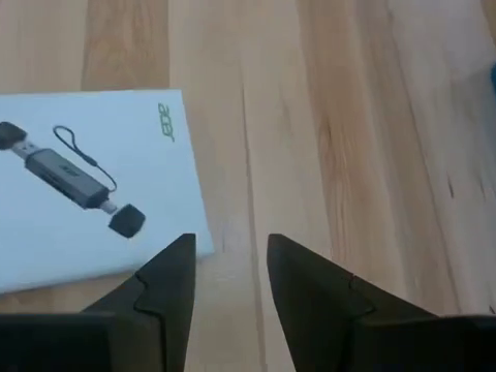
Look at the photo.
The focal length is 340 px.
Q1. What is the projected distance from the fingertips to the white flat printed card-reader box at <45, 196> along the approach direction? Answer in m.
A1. 0.034 metres.

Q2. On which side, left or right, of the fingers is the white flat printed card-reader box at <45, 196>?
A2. Left.

